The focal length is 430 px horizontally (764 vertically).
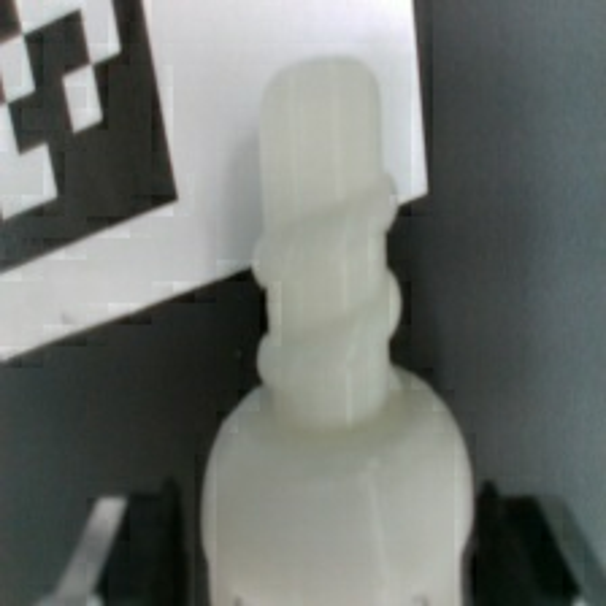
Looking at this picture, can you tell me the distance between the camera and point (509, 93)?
0.277 ft

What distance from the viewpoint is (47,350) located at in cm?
9.4

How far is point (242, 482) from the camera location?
62 mm

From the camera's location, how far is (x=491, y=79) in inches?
3.31

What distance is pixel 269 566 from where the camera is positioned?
57 millimetres

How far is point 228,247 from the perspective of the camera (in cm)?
8.9

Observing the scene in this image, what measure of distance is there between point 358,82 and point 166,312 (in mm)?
52

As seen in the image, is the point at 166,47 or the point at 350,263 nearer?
the point at 350,263

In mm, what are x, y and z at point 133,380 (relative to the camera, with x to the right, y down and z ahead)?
(-38, 10, 95)

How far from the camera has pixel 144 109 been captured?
0.09 m

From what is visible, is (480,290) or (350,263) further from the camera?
(480,290)

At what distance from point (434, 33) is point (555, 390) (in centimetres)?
5.2

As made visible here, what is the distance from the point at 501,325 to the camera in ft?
0.30

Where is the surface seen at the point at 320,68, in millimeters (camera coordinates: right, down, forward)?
(2, -18, 61)

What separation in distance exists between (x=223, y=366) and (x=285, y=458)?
1.46 inches

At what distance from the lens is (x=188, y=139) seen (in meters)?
0.09

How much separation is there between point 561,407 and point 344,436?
0.203 ft

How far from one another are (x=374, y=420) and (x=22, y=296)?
0.08 m

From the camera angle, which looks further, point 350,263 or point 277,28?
point 277,28

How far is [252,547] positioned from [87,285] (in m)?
0.06

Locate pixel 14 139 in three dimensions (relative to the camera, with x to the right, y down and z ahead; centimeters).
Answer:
(-5.9, -1.8, 8.6)
